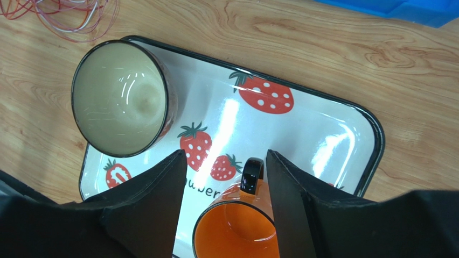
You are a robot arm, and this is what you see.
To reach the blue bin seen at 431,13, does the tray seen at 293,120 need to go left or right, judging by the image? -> right
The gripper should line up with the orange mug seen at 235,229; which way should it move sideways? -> right
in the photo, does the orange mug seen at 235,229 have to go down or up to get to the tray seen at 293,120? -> up
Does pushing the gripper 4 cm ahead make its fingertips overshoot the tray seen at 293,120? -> no
